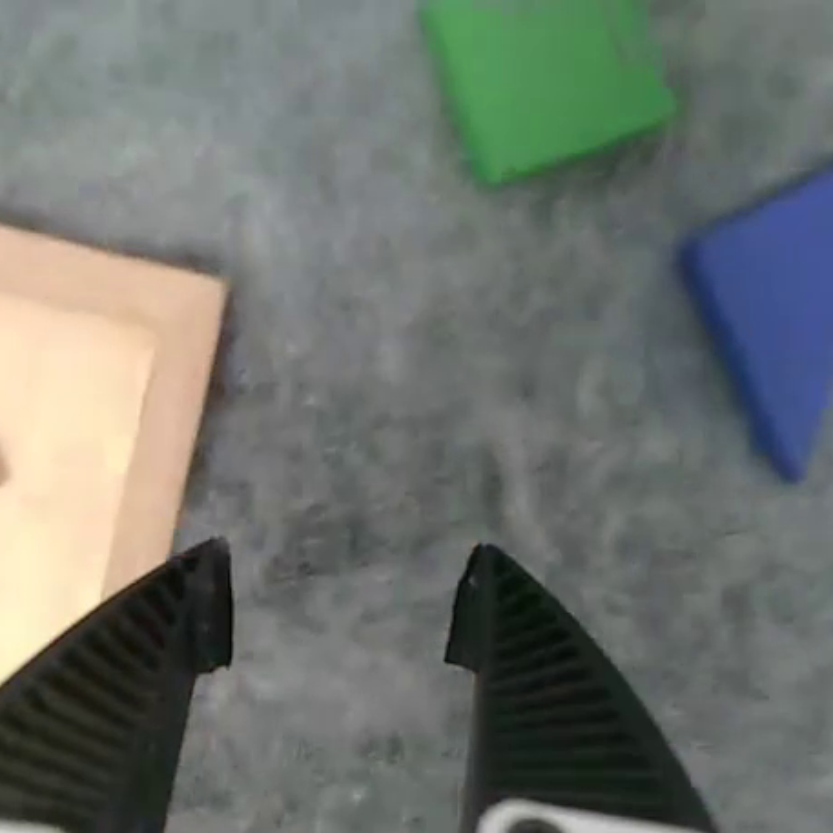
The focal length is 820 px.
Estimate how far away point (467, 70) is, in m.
0.144
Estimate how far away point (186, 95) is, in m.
0.146
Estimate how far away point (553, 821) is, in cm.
7.4
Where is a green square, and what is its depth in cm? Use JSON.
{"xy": [547, 77], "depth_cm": 14.4}
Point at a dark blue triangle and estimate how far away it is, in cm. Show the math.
Location: (790, 299)
Edge pixels: (771, 194), (771, 465)
Apparent span = 465 - 194 = 271 px
True span ~ 5.0 cm
Distance = focal length * true span / apparent span = 820 * 5.0 / 271 = 15.1 cm
